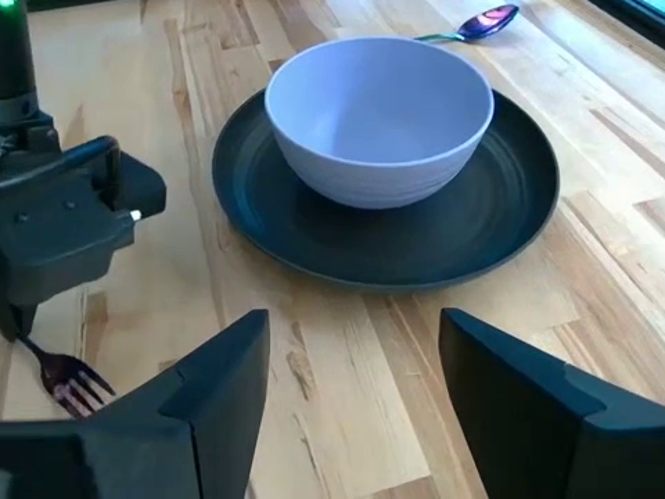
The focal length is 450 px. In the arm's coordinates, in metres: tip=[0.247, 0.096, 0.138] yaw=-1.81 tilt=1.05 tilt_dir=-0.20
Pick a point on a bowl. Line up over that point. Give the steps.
Bowl: at (381, 101)
Going straight down, the gripper lands at: (359, 483)
Error right in the picture ≈ 0.032 m
Error up in the picture ≈ 0.272 m
Picture right, in the arm's axes = (cos(yaw), sin(yaw)) = (cos(-1.81), sin(-1.81)) = (-0.237, -0.972)
Picture up, in the arm's axes = (-sin(yaw), cos(yaw)) = (0.972, -0.237)
Move = error right · picture right + error up · picture up = 0.032 · (-0.237, -0.972) + 0.272 · (0.972, -0.237) = (0.257, -0.096) m
New position = tip + move = (0.247, 0.096) + (0.257, -0.096) = (0.504, 0.000) m
Length of the move = √(0.257² + (-0.096)²) = 0.274 m
Lined up already (within 0.02 m)? 0.274 ≥ 0.02, so no
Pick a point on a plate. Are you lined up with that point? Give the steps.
Plate: at (427, 244)
Going straight down, the gripper lands at: (359, 483)
Error right in the picture ≈ 0.056 m
Error up in the picture ≈ 0.152 m
Picture right, in the arm's axes = (cos(yaw), sin(yaw)) = (cos(-1.81), sin(-1.81)) = (-0.237, -0.972)
Picture up, in the arm's axes = (-sin(yaw), cos(yaw)) = (0.972, -0.237)
Move = error right · picture right + error up · picture up = 0.056 · (-0.237, -0.972) + 0.152 · (0.972, -0.237) = (0.134, -0.090) m
New position = tip + move = (0.247, 0.096) + (0.134, -0.090) = (0.381, 0.006) m
Length of the move = √(0.134² + (-0.090)²) = 0.161 m
Lined up (within 0.02 m)? 0.161 ≥ 0.02, so no
